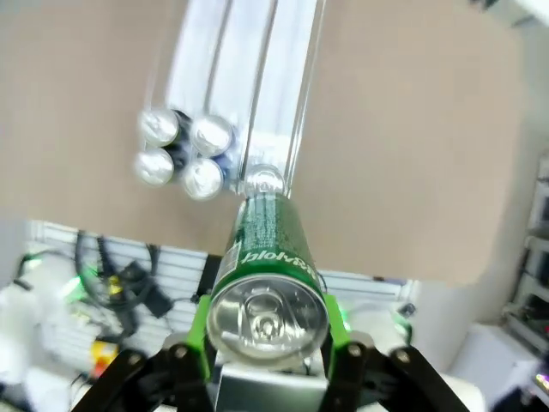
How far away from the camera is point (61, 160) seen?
1.626 ft

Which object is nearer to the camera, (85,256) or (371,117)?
(371,117)

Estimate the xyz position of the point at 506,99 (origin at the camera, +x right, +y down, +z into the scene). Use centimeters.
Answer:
(49.3, -24.2, 50.7)

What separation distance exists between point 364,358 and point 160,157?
361mm

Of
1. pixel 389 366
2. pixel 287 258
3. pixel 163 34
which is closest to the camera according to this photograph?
pixel 389 366

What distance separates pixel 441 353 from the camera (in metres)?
1.693

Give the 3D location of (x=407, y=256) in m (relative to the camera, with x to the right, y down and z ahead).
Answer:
(0.256, 0.083, 0.567)

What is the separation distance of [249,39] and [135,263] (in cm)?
55.3

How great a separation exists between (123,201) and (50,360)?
2.356 ft

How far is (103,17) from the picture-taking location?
0.438 meters

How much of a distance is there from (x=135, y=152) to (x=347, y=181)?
1.225 ft

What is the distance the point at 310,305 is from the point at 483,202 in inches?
24.11

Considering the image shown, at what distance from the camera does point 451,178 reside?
538 millimetres

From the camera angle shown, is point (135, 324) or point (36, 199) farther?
point (135, 324)

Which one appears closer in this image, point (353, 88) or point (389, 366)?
point (389, 366)

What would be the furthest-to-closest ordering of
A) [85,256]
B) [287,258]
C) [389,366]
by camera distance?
[85,256]
[287,258]
[389,366]

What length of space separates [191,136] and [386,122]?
336mm

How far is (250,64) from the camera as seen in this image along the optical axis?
0.472 metres

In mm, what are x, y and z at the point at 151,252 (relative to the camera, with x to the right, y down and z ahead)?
(-280, 89, 668)

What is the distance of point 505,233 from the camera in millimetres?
1549

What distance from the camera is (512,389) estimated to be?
124.9 centimetres

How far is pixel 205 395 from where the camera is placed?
8.1 centimetres

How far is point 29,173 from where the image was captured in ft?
1.627
